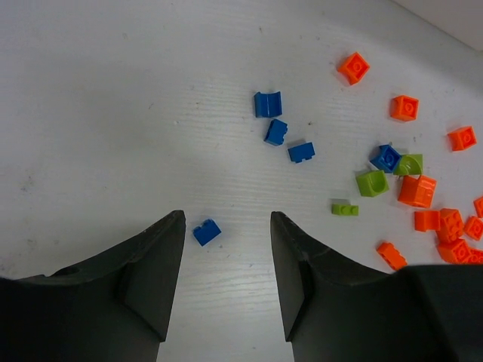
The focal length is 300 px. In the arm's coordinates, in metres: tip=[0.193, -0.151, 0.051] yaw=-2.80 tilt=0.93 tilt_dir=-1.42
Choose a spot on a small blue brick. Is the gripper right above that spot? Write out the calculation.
Small blue brick: pixel (205, 231)
Going straight down, the gripper lands at: (216, 211)
Error right in the picture ~ -0.009 m
Error up in the picture ~ -0.013 m
Picture right, in the arm's axes = (cos(yaw), sin(yaw)) = (cos(-2.80), sin(-2.80)) = (-0.942, -0.335)
Picture up, in the arm's axes = (-sin(yaw), cos(yaw)) = (0.335, -0.942)
Move = error right * picture right + error up * picture up = -0.009 * (-0.942, -0.335) + (-0.013) * (0.335, -0.942) = (0.004, 0.015) m
New position = tip + move = (0.193, -0.151) + (0.004, 0.015) = (0.197, -0.136) m
Length of the move = sqrt(0.004**2 + 0.015**2) = 0.016 m
Lined up (within 0.02 m)? 0.016 < 0.02, so yes
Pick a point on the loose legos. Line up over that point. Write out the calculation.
Loose legos: pixel (416, 190)
Going straight down, the gripper lands at: (216, 211)
Error right in the picture ~ 0.149 m
Error up in the picture ~ 0.012 m
Picture right, in the arm's axes = (cos(yaw), sin(yaw)) = (cos(-2.80), sin(-2.80)) = (-0.942, -0.335)
Picture up, in the arm's axes = (-sin(yaw), cos(yaw)) = (0.335, -0.942)
Move = error right * picture right + error up * picture up = 0.149 * (-0.942, -0.335) + 0.012 * (0.335, -0.942) = (-0.136, -0.061) m
New position = tip + move = (0.193, -0.151) + (-0.136, -0.061) = (0.057, -0.212) m
Length of the move = sqrt((-0.136)**2 + (-0.061)**2) = 0.149 m
Lined up to begin with (within 0.02 m)? 0.149 >= 0.02, so no
